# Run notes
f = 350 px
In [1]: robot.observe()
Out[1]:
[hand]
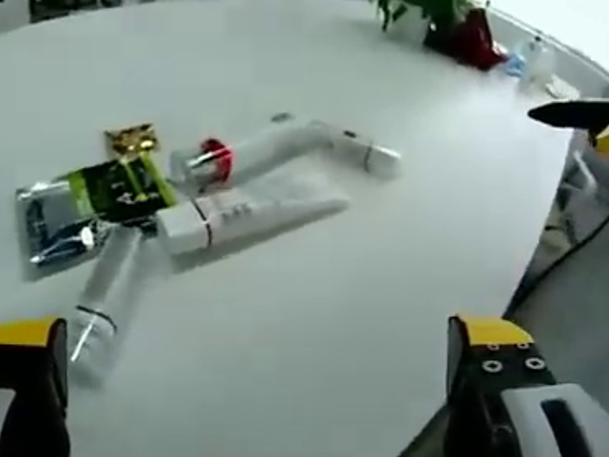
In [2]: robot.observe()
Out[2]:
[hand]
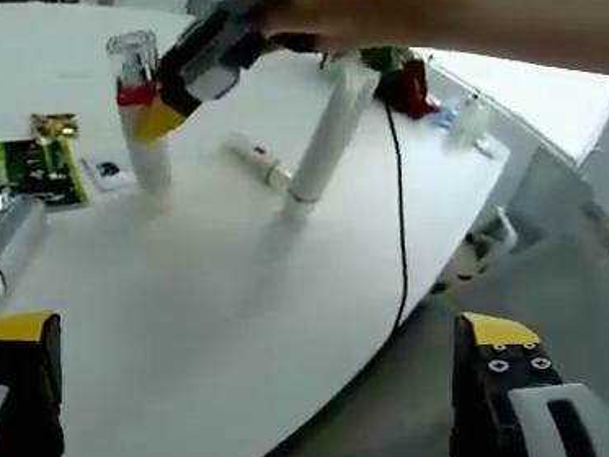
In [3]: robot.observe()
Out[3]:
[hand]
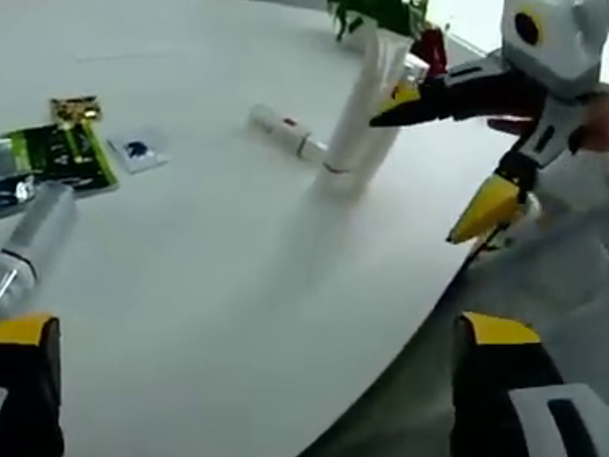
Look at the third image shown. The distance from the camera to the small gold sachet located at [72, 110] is 32.7 centimeters.
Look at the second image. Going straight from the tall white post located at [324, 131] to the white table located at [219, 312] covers 19.7 centimeters.
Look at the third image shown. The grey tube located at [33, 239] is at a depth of 18.4 centimeters.
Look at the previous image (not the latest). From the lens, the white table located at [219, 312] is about 27.3 centimeters away.
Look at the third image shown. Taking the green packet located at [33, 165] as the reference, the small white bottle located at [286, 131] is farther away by 16.1 centimeters.
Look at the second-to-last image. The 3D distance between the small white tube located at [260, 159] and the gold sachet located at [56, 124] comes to 26.9 centimeters.
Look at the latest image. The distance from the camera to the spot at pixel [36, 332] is 7.8 centimeters.
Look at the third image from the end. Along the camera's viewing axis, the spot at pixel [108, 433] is 17.1 centimeters out.
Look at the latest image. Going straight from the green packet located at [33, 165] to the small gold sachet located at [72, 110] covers 11.5 centimeters.
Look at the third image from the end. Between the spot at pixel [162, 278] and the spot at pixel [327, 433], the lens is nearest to the spot at pixel [327, 433].
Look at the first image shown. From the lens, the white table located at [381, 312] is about 28.4 centimeters away.
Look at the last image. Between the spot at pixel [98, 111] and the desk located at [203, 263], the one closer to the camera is the desk located at [203, 263].
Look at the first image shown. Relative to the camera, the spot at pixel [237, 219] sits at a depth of 28.8 centimeters.
